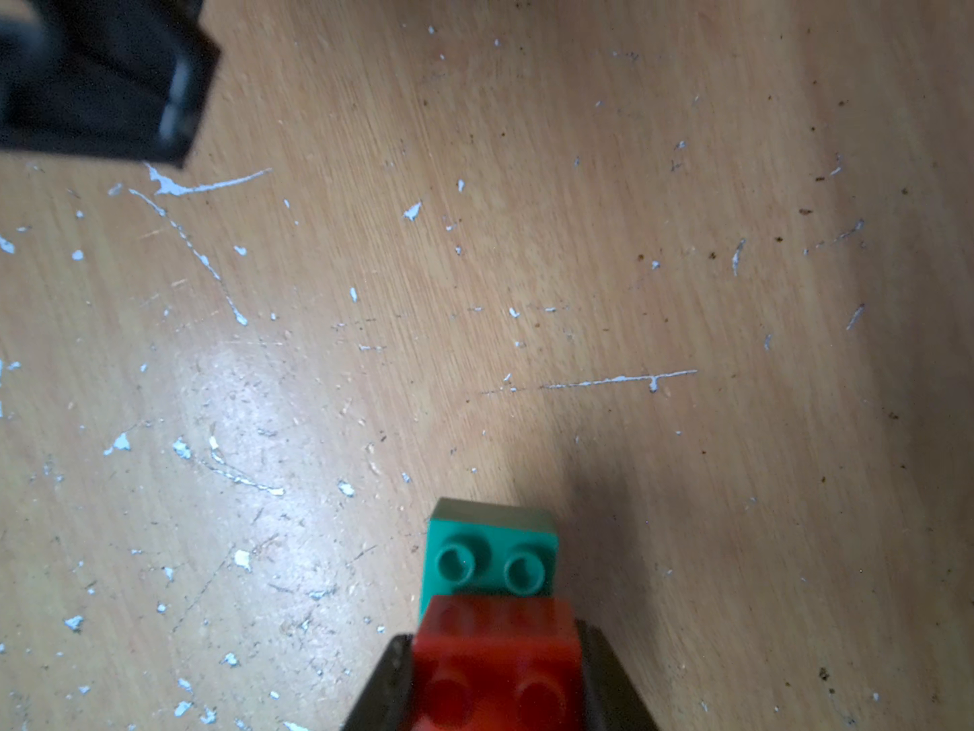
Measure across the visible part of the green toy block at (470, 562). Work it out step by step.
Physical size ~ 3.0 cm
Endpoints: (425, 558), (554, 571)
Apparent size = sqrt((554 - 425)**2 + (571 - 558)**2) = 130 px
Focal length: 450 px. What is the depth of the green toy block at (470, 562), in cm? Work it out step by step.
Distance = focal length * physical size / apparent size = 450 * 3.0 / 130 = 10.4 cm
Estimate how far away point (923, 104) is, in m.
0.165
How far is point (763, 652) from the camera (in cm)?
18.0
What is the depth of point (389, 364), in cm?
17.9
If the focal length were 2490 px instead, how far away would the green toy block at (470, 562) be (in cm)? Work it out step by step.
Distance = focal length * physical size / apparent size = 2490 * 3.0 / 130 = 57.5 cm
